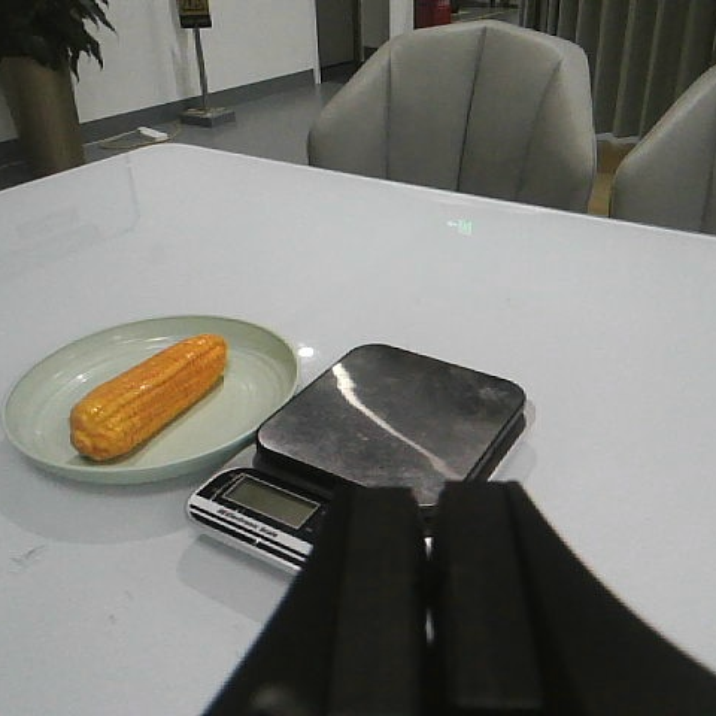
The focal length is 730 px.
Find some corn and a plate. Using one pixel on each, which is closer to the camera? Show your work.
Corn: pixel (124, 410), depth ≈ 46.7 cm
Plate: pixel (260, 376), depth ≈ 55.7 cm
Comparison: 46.7 < 55.7
Closer to the camera: corn
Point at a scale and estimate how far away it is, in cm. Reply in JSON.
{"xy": [393, 416], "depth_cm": 46.5}
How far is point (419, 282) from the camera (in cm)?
73.0
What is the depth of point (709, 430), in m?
0.517
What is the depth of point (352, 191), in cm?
97.5
